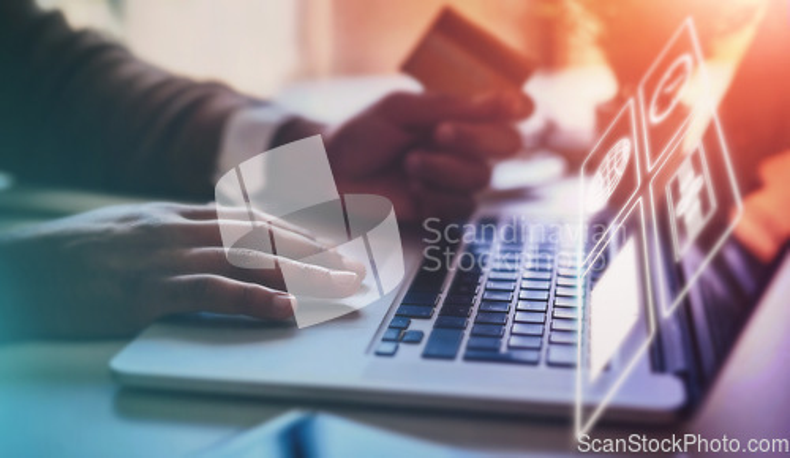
When you look at this photo, can you tell me which of the two, the credit card @ <465, 59> or the laptop, is positioned farther away from the camera that took it? the credit card
Along the viewing direction, how far away is the laptop keyboard, in inches? No need to be exact. Spell it out. eighteen inches
